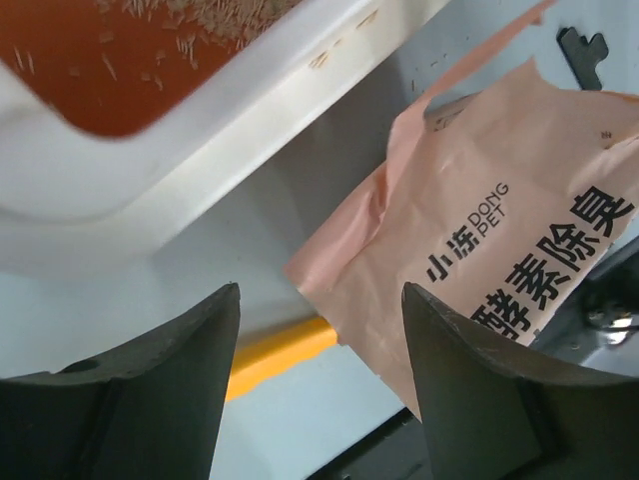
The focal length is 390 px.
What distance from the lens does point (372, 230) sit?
0.626 feet

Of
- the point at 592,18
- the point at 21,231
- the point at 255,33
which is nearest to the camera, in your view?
the point at 21,231

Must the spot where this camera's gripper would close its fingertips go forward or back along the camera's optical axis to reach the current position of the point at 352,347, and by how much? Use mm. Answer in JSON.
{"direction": "forward", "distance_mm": 37}

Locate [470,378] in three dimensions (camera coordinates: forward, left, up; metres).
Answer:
(0.083, -0.032, -0.029)

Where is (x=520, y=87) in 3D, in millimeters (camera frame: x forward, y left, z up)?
(216, -111, 87)

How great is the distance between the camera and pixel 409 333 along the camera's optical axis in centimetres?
14.0

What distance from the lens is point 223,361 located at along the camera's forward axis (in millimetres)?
127

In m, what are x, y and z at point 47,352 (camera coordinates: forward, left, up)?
(0.233, 0.167, -0.066)

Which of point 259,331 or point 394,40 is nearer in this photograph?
point 394,40

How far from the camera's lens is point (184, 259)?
0.266 m

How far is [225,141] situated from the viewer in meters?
0.157

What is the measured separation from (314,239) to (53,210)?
0.338 ft

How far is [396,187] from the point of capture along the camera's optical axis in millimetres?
193

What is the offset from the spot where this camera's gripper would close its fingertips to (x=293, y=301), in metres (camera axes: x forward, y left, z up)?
(0.164, 0.022, -0.029)

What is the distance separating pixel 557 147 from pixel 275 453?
1.010ft

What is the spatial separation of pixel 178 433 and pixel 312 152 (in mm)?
244

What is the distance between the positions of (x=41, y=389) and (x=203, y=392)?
64 millimetres

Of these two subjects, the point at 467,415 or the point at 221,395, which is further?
the point at 221,395

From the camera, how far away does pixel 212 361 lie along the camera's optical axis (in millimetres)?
115

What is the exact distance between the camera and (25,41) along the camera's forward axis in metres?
0.202

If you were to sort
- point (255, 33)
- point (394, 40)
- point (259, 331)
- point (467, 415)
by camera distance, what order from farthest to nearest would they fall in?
point (259, 331) → point (255, 33) → point (394, 40) → point (467, 415)

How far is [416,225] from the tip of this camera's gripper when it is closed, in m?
0.071

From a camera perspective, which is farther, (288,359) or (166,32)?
(288,359)

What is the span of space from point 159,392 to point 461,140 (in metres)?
0.186

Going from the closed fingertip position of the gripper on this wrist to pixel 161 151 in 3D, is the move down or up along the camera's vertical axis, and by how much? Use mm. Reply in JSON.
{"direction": "up", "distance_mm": 49}

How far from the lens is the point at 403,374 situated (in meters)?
0.178

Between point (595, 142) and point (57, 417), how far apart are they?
249 mm
